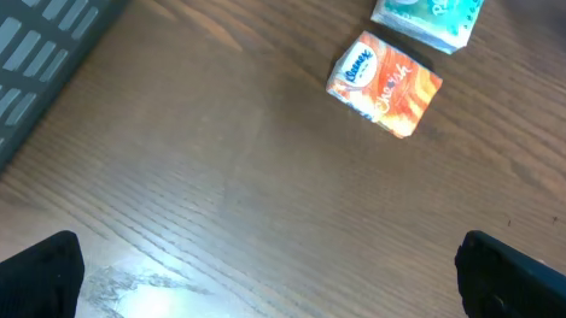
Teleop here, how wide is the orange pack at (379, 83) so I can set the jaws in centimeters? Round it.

Maybe 8 cm.

